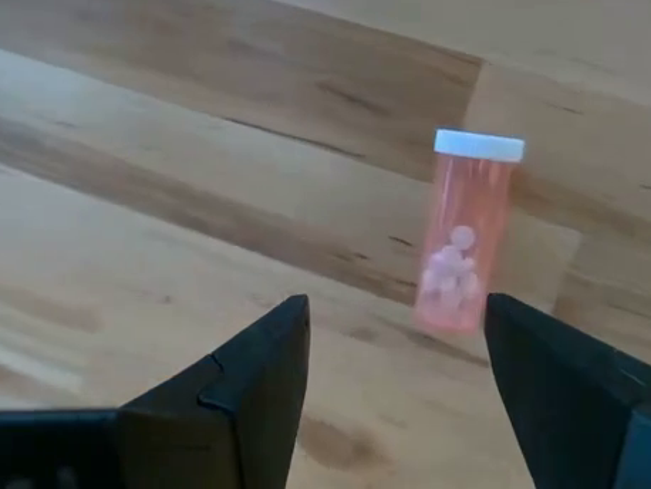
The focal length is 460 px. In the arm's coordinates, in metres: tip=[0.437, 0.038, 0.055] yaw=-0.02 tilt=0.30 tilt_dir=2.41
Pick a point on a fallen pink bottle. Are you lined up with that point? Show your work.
Fallen pink bottle: at (462, 233)
Spot straight below the gripper: (429, 259)
Gap right in the image ≈ 0.012 m
Gap up in the image ≈ 0.009 m
Image right, in the arm's axes = (cos(yaw), sin(yaw)) = (cos(-0.02), sin(-0.02)) = (1.000, -0.020)
Image up, in the arm's axes = (-sin(yaw), cos(yaw)) = (0.020, 1.000)
Move = gap right × image right + gap up × image up = 0.012 × (1.000, -0.020) + 0.009 × (0.020, 1.000) = (0.012, 0.009) m
Target = tip + move = (0.437, 0.038) + (0.012, 0.009) = (0.449, 0.047) m
Length of the move = √(0.012² + 0.009²) = 0.015 m
Lined up (within 0.02 m)? 0.015 < 0.02, so yes
